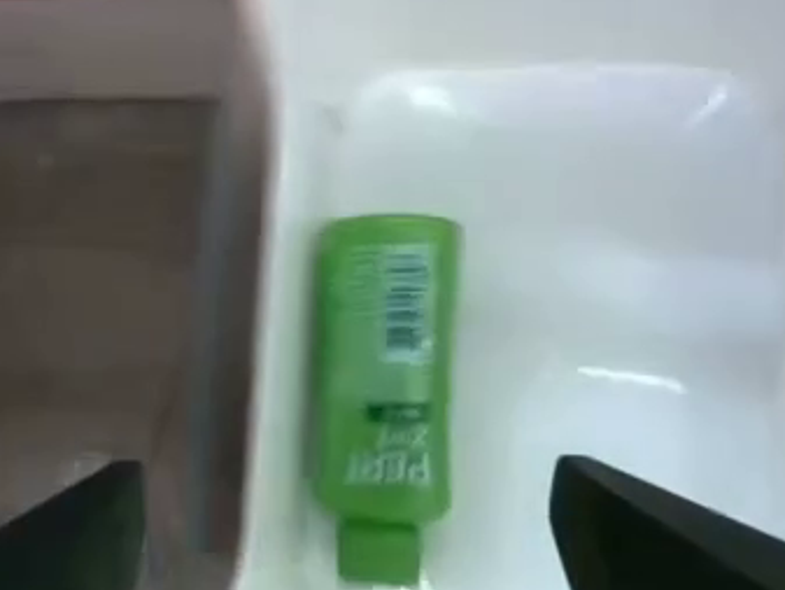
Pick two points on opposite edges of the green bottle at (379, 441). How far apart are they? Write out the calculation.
True size ≈ 10.2 cm
Endpoints: (375, 587), (386, 214)
Size in pixels = √((386 - 375)² + (587 - 214)²) = 373 px
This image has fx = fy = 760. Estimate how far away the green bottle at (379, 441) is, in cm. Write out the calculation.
Depth = focal length · true size / size in pixels = 760 · 10.2 / 373 = 20.8 cm
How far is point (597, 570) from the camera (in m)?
0.094
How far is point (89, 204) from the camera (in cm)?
25.4
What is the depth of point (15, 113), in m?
0.261
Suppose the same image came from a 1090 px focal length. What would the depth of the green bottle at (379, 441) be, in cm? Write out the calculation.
Depth = focal length · true size / size in pixels = 1090 · 10.2 / 373 = 29.8 cm
